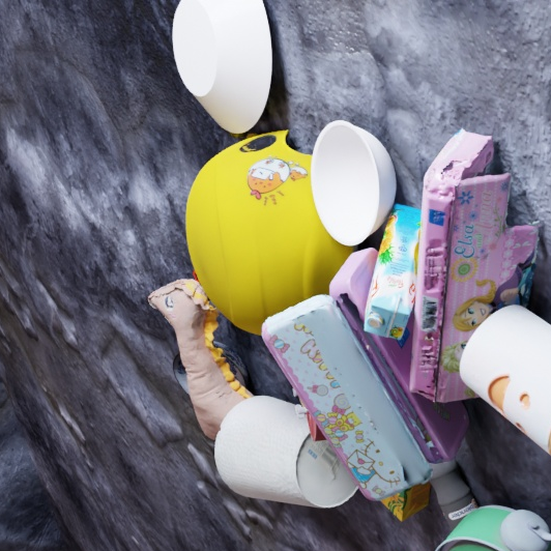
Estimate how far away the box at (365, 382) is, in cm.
86.2
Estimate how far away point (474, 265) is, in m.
0.74
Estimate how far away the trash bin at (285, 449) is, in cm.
117.0
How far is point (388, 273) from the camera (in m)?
0.80
